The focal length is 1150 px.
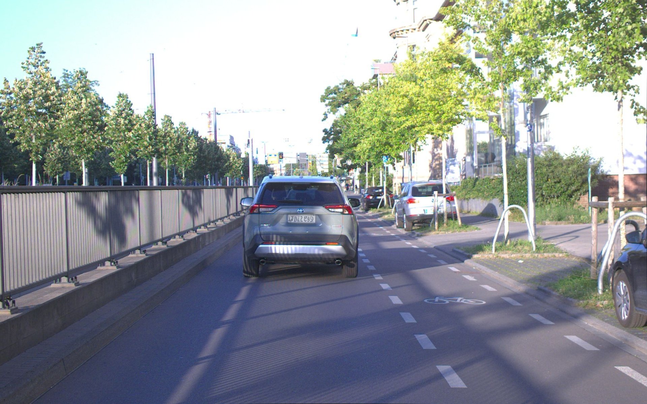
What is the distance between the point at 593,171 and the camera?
38.6 m

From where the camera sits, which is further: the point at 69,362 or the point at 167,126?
the point at 167,126

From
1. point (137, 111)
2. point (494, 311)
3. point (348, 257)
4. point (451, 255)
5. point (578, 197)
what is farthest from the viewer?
point (137, 111)

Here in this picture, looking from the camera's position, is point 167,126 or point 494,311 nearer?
point 494,311

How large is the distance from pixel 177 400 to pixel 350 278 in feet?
33.4

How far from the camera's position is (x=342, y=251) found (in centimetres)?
1734

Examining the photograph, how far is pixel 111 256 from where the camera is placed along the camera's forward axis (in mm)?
13731

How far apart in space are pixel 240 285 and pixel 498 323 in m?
5.40

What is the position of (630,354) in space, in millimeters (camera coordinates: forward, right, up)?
(10617, 2847, -1426)

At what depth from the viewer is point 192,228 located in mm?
22182

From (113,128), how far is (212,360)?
134 feet

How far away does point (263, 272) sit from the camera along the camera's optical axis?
17.9 m

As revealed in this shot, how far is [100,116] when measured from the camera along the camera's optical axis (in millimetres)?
48686

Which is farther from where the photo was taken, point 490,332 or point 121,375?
point 490,332

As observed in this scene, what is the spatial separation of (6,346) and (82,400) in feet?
2.65

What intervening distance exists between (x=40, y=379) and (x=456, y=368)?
3468 mm

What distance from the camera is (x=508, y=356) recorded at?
10225 mm

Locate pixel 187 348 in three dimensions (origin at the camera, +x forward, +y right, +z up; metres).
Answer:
(10.62, -1.23, -1.38)

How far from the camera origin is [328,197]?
18029 millimetres

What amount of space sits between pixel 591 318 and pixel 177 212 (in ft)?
29.2

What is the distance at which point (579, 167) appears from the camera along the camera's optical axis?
128 feet

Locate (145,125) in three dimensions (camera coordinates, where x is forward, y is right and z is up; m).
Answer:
(59.79, -9.13, 3.74)

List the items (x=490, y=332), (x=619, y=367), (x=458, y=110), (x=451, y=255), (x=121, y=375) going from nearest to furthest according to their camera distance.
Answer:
(x=121, y=375) → (x=619, y=367) → (x=490, y=332) → (x=451, y=255) → (x=458, y=110)
